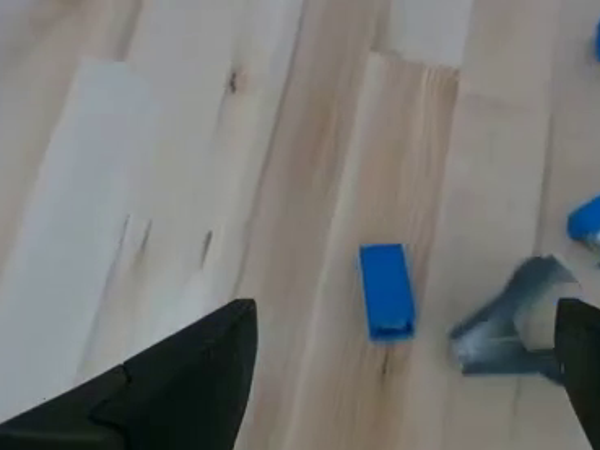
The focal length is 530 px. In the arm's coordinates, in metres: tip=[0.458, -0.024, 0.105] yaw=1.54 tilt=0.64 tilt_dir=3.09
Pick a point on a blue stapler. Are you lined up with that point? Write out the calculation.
Blue stapler: at (386, 289)
Where the gripper would land if lowered vertically: (384, 354)
Offset right in the picture ≈ 0.000 m
Offset up in the picture ≈ 0.023 m
Picture right, in the arm's axes = (cos(yaw), sin(yaw)) = (cos(1.54), sin(1.54)) = (0.031, 1.000)
Picture up, in the arm's axes = (-sin(yaw), cos(yaw)) = (-1.000, 0.031)
Move = offset right × picture right + offset up × picture up = 0.000 × (0.031, 1.000) + 0.023 × (-1.000, 0.031) = (-0.023, 0.001) m
Target = tip + move = (0.458, -0.024) + (-0.023, 0.001) = (0.435, -0.023) m
Distance to move = √((-0.023)² + 0.001²) = 0.023 m
Lined up (within 0.02 m)? 0.023 ≥ 0.02, so no
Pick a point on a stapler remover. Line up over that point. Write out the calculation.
Stapler remover: at (506, 320)
Where the gripper would land if lowered vertically: (384, 354)
Offset right in the picture ≈ 0.047 m
Offset up in the picture ≈ 0.011 m
Picture right, in the arm's axes = (cos(yaw), sin(yaw)) = (cos(1.54), sin(1.54)) = (0.031, 1.000)
Picture up, in the arm's axes = (-sin(yaw), cos(yaw)) = (-1.000, 0.031)
Move = offset right × picture right + offset up × picture up = 0.047 × (0.031, 1.000) + 0.011 × (-1.000, 0.031) = (-0.010, 0.047) m
Target = tip + move = (0.458, -0.024) + (-0.010, 0.047) = (0.448, 0.023) m
Distance to move = √((-0.010)² + 0.047²) = 0.048 m
Already lined up (within 0.02 m)? 0.048 ≥ 0.02, so no
